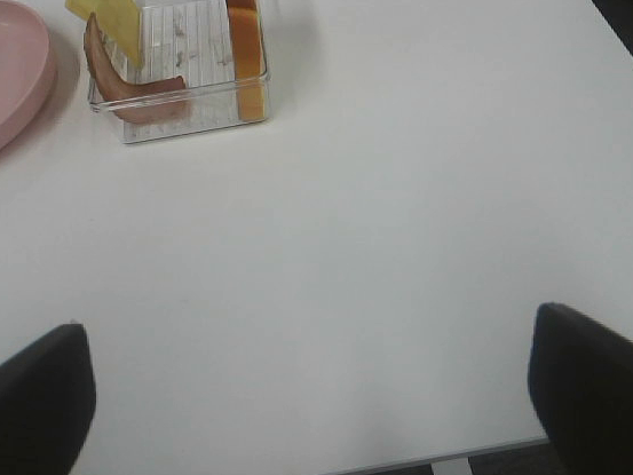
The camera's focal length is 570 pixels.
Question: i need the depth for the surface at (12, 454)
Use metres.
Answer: Maybe 0.091m.

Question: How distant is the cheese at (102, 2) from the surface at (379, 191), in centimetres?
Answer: That's roughly 27.4cm.

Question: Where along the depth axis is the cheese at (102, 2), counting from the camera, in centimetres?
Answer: I'd say 45.4cm.

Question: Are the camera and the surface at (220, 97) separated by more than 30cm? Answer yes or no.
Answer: Yes

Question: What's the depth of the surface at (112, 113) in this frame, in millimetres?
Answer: 414mm from the camera.

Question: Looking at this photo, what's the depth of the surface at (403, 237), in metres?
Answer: The surface at (403, 237) sits about 0.382m away.

